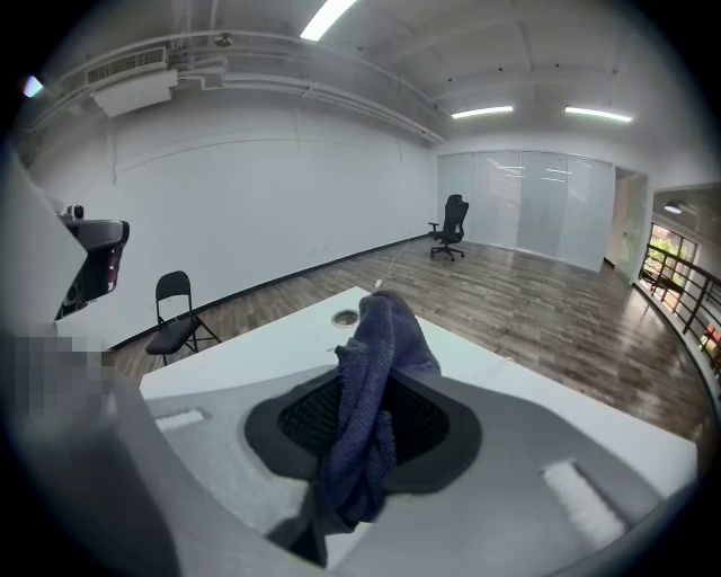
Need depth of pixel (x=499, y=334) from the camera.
Somewhere near 116.5 cm.
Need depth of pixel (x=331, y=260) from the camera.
Somewhere near 299.2 cm.
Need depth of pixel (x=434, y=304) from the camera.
Somewhere near 165.0 cm.
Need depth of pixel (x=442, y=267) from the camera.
Somewhere near 247.8 cm.
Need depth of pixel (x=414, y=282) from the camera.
Somewhere near 214.0 cm.
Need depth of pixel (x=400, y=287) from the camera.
Somewhere near 203.9 cm.
